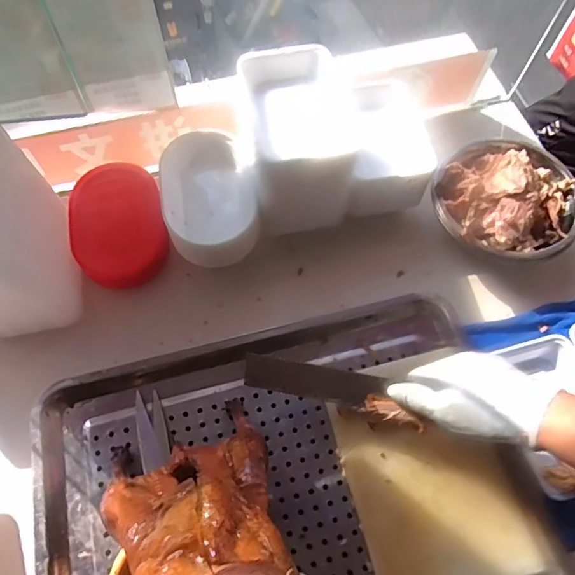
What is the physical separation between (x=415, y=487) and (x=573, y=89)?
0.782 metres

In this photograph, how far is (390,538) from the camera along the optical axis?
1.476ft

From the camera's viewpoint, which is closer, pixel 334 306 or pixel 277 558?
pixel 277 558

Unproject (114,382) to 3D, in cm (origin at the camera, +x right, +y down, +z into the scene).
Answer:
(-19.5, 10.7, 51.8)

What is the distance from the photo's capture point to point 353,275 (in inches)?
24.33

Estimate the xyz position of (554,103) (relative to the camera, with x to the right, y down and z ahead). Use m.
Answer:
(0.505, -0.347, 0.868)

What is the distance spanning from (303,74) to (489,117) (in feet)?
1.375

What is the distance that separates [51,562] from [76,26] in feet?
1.798

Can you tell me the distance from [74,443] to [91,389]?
0.060 m

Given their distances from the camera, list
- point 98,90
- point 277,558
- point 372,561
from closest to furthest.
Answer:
1. point 277,558
2. point 372,561
3. point 98,90

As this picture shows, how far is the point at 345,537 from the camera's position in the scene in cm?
45.6

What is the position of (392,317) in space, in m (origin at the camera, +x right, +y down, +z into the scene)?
(0.125, 0.035, 0.544)

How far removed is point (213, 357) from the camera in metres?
0.530

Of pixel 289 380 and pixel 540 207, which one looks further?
pixel 540 207

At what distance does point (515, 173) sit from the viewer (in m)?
0.624

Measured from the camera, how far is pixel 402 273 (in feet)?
1.950

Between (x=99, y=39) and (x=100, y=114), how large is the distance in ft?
0.361

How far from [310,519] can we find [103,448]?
0.771 ft

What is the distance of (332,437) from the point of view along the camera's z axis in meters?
0.499

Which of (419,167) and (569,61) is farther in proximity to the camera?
(569,61)

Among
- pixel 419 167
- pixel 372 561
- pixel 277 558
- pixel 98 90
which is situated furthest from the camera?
pixel 419 167

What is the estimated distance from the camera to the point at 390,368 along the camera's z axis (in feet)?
1.417

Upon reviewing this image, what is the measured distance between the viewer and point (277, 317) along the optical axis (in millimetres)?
613
